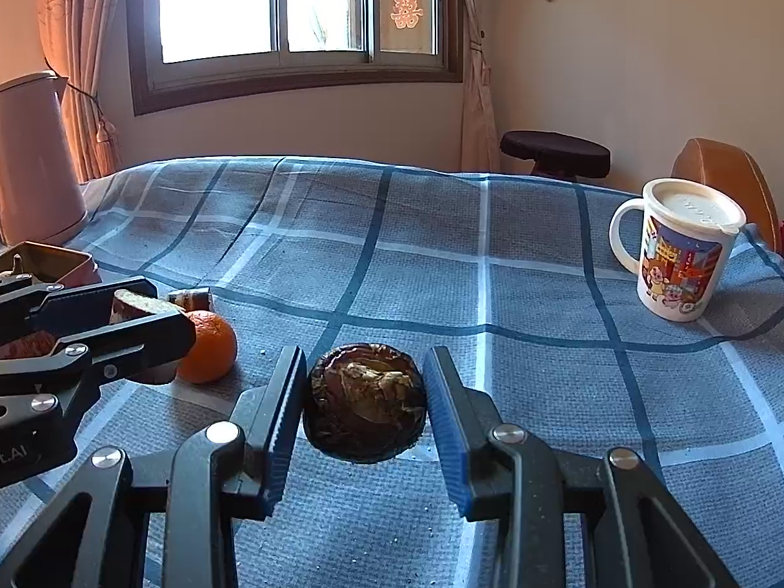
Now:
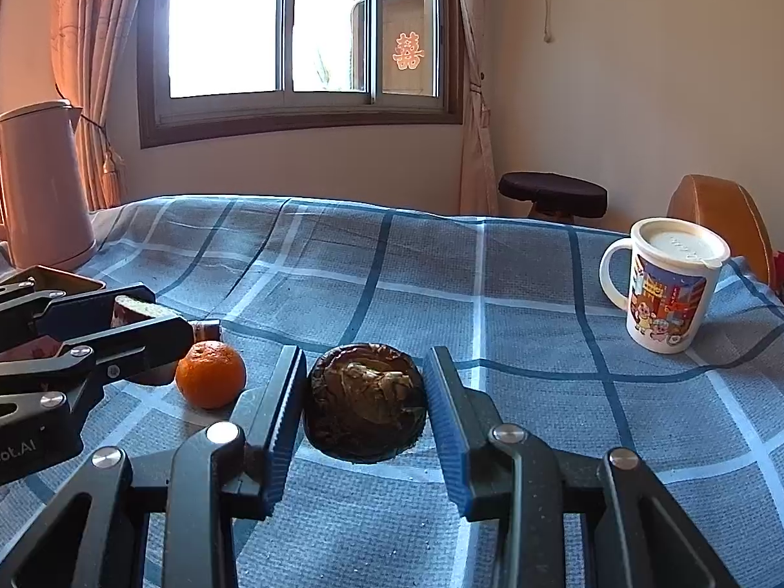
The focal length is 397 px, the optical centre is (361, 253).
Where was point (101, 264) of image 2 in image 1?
[92, 235]
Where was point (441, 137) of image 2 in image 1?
[441, 96]
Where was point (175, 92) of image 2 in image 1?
[167, 58]
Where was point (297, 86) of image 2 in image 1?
[293, 46]
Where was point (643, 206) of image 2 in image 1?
[646, 167]
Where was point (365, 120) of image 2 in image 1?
[363, 79]
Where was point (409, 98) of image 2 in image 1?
[408, 56]
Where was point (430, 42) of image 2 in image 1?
[428, 1]
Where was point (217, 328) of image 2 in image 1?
[206, 295]
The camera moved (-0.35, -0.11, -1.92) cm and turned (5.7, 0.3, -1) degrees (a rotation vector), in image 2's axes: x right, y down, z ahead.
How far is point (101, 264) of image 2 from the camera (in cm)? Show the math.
In image 1: (92, 235)
Lens distortion: too large to triangulate
Depth ≈ 42.4 cm
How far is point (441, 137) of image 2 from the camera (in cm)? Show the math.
In image 1: (441, 96)
Lens distortion: too large to triangulate
Depth ≈ 222.1 cm
